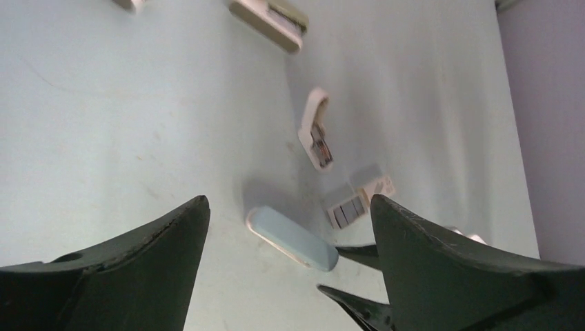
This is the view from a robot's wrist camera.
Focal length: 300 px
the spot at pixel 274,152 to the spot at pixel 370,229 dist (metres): 0.18
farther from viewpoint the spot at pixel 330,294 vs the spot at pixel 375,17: spot at pixel 375,17
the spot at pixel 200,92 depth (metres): 0.34
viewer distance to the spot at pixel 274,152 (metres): 0.37
